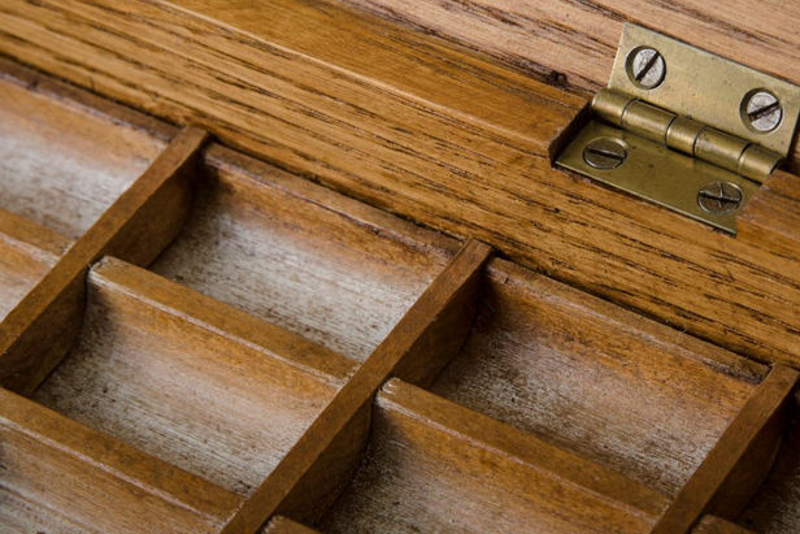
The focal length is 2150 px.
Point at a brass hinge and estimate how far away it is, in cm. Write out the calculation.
Pixel: (686, 127)
Opposite edges: (590, 120), (792, 138)
Size in pixels = sqrt((792 - 590)**2 + (138 - 120)**2) = 203 px
Real size ~ 2.5 cm
Distance from the camera = focal length * real size / size in pixels = 2150 * 2.5 / 203 = 26.5 cm
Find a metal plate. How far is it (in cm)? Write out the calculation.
Pixel: (657, 173)
Opposite edges: (569, 144), (743, 204)
Size in pixels = sqrt((743 - 569)**2 + (204 - 144)**2) = 184 px
Real size ~ 2.3 cm
Distance from the camera = focal length * real size / size in pixels = 2150 * 2.3 / 184 = 26.9 cm
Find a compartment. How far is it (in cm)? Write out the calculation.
Pixel: (595, 377)
Opposite edges: (470, 333), (725, 424)
Size in pixels = sqrt((725 - 470)**2 + (424 - 333)**2) = 271 px
Real size ~ 3.4 cm
Distance from the camera = focal length * real size / size in pixels = 2150 * 3.4 / 271 = 27.0 cm
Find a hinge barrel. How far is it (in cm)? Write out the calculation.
Pixel: (685, 134)
Opposite edges: (592, 99), (773, 169)
Size in pixels = sqrt((773 - 592)**2 + (169 - 99)**2) = 194 px
Real size ~ 2.4 cm
Distance from the camera = focal length * real size / size in pixels = 2150 * 2.4 / 194 = 26.6 cm
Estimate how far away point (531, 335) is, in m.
0.277
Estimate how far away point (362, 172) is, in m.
0.288
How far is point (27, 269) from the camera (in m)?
0.282
